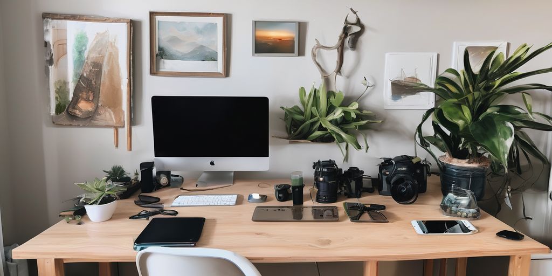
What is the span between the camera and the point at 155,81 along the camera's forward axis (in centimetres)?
179

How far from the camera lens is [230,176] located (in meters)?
1.80

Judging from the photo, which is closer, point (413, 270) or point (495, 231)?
point (495, 231)

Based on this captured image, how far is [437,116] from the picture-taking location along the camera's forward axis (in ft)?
5.09

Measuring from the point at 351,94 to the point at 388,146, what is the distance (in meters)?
0.40

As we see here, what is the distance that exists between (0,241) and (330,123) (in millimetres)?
1660

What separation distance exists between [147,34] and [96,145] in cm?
72

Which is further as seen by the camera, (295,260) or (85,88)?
(85,88)

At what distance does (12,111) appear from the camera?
1724mm

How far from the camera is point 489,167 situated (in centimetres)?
178

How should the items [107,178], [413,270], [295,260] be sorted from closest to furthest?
[295,260]
[107,178]
[413,270]

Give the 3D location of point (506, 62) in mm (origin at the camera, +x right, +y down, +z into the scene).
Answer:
(1098, -358, 1459)

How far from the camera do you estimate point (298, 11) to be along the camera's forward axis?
1.78 metres

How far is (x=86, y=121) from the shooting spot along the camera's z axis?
5.80ft

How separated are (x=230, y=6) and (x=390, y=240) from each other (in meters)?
1.47

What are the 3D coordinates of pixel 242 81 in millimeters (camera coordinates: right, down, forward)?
(-199, -336, 1811)

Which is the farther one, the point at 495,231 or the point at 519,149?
the point at 519,149

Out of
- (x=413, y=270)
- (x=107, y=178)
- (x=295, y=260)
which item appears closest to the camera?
(x=295, y=260)

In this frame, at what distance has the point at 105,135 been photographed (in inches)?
70.8

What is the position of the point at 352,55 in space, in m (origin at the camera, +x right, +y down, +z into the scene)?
(0.46, -0.49, 1.83)

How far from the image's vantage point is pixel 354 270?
1907 mm

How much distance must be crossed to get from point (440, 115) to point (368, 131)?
0.43 meters

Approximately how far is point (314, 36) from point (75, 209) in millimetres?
1503
